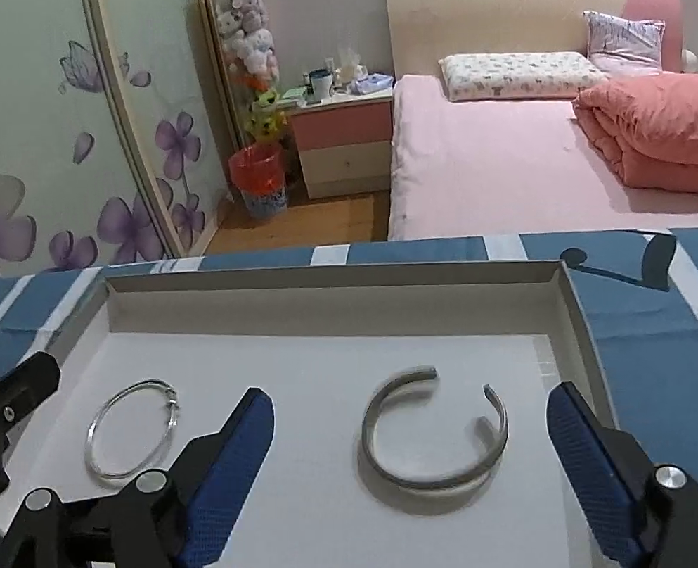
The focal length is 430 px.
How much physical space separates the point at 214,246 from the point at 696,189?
1801mm

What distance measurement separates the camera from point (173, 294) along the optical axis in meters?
0.29

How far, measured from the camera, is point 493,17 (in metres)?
1.61

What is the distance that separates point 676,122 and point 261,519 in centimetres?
108.5

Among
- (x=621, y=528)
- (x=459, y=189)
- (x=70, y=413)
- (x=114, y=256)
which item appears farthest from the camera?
(x=114, y=256)

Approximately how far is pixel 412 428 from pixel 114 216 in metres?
1.41

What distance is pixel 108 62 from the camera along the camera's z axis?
1164 millimetres

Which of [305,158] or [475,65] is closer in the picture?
[475,65]

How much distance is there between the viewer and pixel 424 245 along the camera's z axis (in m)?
0.32

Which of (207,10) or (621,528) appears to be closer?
(621,528)

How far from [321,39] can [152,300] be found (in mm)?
1952

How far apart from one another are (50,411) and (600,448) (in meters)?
0.31

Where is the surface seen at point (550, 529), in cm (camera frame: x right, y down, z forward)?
(7.9, 10.2, 14.4)

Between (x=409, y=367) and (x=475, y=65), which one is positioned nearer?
(x=409, y=367)

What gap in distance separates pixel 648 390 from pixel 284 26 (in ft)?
7.05

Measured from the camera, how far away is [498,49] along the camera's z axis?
1.69 meters

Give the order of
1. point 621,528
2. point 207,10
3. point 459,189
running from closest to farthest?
point 621,528
point 459,189
point 207,10

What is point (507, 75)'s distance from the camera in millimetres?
1429

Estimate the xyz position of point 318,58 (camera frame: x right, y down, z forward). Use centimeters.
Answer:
(-17.6, -108.9, 191.0)

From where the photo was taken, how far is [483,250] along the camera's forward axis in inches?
11.84

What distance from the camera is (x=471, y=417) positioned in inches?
7.78

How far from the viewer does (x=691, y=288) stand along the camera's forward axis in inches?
8.91

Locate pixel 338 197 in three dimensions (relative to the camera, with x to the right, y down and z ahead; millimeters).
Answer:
(-53, -400, 1994)
